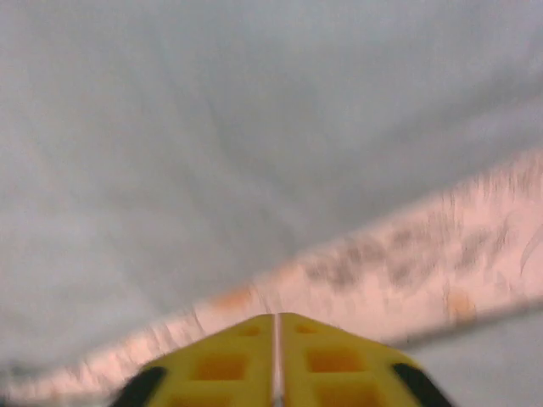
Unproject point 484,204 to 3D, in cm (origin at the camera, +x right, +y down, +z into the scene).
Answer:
(10.5, 0.1, 16.3)

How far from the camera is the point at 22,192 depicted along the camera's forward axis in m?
0.23

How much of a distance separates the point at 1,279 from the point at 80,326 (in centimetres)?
7.4

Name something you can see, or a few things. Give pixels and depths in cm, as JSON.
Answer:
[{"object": "trousers", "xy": [212, 127], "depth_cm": 18.7}]

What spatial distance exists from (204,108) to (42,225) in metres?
0.15

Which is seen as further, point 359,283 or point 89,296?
point 89,296

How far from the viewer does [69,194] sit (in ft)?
0.72

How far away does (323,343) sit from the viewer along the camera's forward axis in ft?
0.23

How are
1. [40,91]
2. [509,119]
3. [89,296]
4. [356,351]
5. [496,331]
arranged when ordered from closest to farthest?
[356,351], [509,119], [496,331], [40,91], [89,296]

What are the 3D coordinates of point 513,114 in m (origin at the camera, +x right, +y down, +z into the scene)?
(0.111, -0.041, 0.152)

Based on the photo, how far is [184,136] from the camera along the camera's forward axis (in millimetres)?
192

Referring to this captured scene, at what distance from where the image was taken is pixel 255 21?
0.17 meters

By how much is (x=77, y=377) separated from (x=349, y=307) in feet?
0.74

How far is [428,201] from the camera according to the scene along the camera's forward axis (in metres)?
0.17

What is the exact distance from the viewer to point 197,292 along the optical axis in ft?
0.70

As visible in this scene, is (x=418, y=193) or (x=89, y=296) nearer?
(x=418, y=193)

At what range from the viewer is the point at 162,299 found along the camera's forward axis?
22.2 centimetres

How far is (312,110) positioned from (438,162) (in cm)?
6.8
